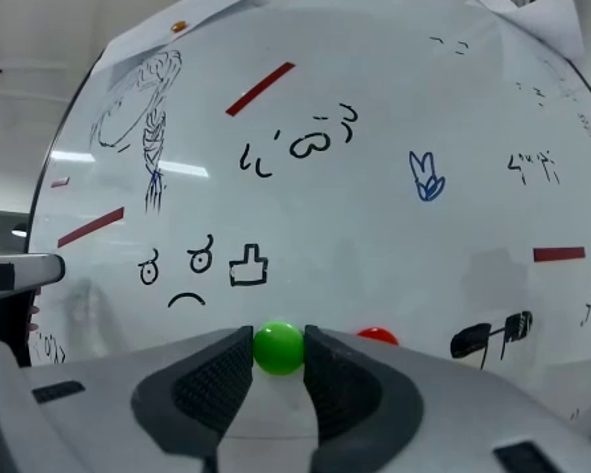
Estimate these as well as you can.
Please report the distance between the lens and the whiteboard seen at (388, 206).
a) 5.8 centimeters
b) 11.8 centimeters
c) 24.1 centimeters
b

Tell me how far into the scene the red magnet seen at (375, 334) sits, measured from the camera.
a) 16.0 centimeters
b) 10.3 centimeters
b

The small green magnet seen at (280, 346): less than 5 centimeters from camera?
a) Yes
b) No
b

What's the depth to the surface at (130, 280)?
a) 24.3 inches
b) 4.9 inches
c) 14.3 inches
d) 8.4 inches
b

